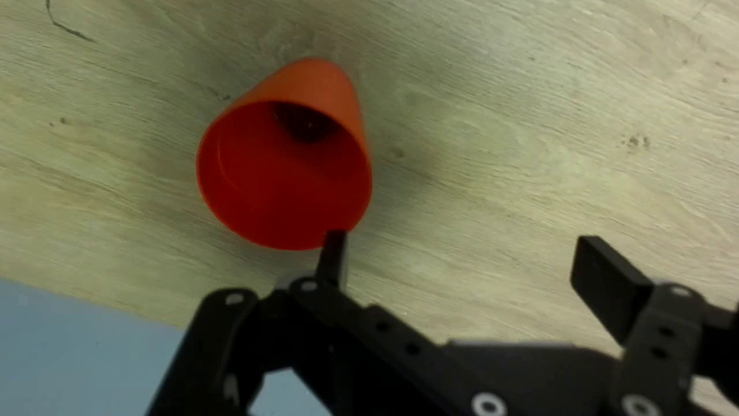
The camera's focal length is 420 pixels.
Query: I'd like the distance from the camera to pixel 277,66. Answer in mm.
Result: Approx. 302 mm
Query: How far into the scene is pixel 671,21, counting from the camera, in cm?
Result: Approx. 28.4 cm
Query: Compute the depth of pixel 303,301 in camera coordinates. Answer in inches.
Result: Approx. 4.3 in
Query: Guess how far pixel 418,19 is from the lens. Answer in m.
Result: Approx. 0.284 m
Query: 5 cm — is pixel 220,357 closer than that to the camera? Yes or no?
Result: No
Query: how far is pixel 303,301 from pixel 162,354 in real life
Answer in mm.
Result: Approx. 420 mm
